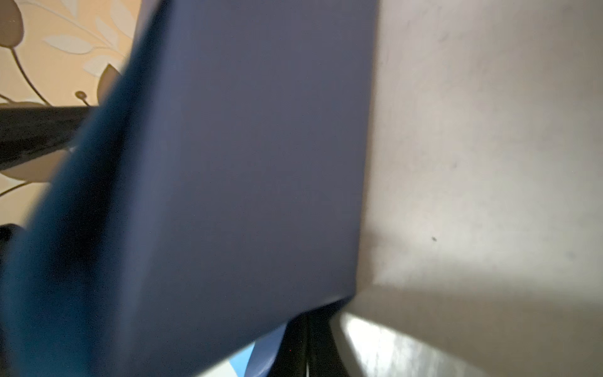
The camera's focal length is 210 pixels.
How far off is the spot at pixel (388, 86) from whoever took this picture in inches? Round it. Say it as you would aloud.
Three inches

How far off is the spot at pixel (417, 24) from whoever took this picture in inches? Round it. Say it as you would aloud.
Three inches

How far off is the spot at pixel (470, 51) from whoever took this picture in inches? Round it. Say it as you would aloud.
Three inches

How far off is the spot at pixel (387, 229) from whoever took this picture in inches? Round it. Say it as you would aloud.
Three inches

